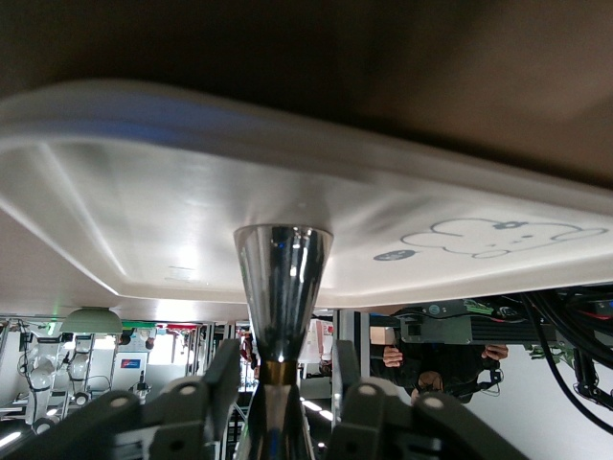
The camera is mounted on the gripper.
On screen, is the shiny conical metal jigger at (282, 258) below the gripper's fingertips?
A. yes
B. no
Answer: B. no
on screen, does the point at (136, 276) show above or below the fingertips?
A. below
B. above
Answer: B. above
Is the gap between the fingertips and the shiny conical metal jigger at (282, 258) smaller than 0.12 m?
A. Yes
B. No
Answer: A. Yes
